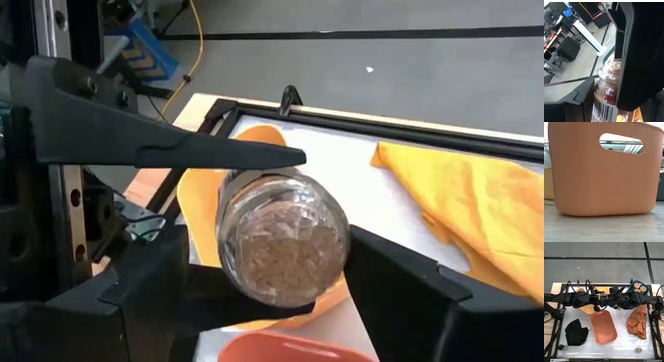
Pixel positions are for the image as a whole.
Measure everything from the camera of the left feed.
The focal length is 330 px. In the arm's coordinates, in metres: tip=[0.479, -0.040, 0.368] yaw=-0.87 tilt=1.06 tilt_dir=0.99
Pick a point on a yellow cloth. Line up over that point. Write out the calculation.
Yellow cloth: at (471, 201)
Going straight down, the gripper lands at: (268, 236)
Gap right in the image: about 0.144 m
Gap up in the image: about 0.165 m
Image right, in the arm's axes = (cos(yaw), sin(yaw)) = (cos(-0.87), sin(-0.87)) = (0.645, -0.764)
Image up, in the arm's axes = (-sin(yaw), cos(yaw)) = (0.764, 0.645)
Move = gap right * image right + gap up * image up = 0.144 * (0.645, -0.764) + 0.165 * (0.764, 0.645) = (0.219, -0.004) m
Goal = tip + move = (0.479, -0.040) + (0.219, -0.004) = (0.698, -0.044) m
Distance to move = sqrt(0.219^2 + (-0.004)^2) = 0.219 m
Lined up already (within 0.02 m)? 0.219 >= 0.02, so no
